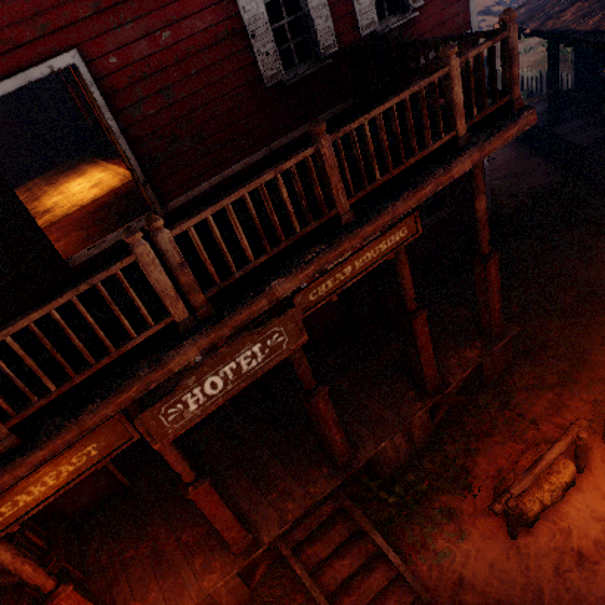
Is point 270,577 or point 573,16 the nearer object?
point 270,577

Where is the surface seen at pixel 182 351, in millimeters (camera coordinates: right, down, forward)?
(-1188, 502, 4551)

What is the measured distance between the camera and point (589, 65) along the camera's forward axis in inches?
598

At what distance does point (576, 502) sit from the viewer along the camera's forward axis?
6.87m

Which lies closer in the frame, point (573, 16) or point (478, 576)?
point (478, 576)

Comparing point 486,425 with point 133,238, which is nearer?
point 133,238

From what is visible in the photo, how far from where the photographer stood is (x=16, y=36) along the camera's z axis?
569 cm

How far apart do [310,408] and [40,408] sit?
3.54 meters

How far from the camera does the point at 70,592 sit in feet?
17.1

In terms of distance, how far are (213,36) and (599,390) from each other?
835 centimetres

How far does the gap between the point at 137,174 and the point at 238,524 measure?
17.1ft

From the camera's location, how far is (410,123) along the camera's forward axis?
5.47m

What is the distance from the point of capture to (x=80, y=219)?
8.62m

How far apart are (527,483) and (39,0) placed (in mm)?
8689

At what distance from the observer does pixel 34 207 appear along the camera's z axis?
10.5 m

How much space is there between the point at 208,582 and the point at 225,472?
1.83 meters

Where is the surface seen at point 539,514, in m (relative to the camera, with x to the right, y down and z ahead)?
(3.42, 3.10, 6.83)

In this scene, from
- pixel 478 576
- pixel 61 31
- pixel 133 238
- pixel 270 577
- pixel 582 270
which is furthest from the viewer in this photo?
pixel 582 270

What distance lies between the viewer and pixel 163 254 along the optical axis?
4.28m

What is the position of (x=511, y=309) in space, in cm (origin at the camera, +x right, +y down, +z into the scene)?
(448, 20, 1044)

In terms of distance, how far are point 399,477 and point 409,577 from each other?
1821 millimetres

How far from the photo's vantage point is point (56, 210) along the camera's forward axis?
9.64m

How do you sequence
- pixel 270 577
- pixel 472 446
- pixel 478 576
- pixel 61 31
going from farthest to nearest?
pixel 472 446 > pixel 270 577 > pixel 478 576 > pixel 61 31
